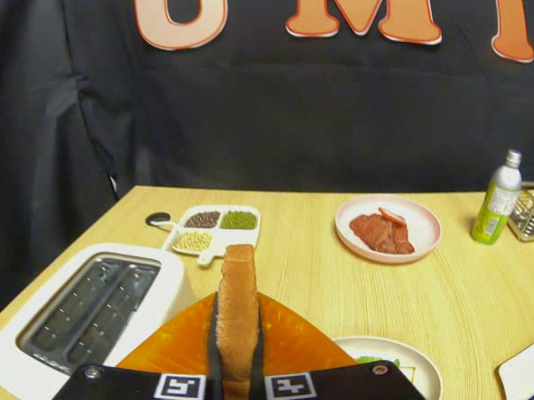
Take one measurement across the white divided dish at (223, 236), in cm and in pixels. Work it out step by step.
Physical span ≈ 16.7 cm
Opposite edges: (168, 235), (258, 235)
Span in the image = 258 - 168 = 90 px
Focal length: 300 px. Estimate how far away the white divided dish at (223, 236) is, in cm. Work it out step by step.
Depth = focal length * physical span / span in the image = 300 * 16.7 / 90 = 55.7 cm
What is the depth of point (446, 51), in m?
0.52
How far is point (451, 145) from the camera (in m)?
0.63
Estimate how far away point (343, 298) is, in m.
0.38
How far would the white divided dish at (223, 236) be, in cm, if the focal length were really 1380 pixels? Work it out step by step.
Depth = focal length * physical span / span in the image = 1380 * 16.7 / 90 = 256.1 cm
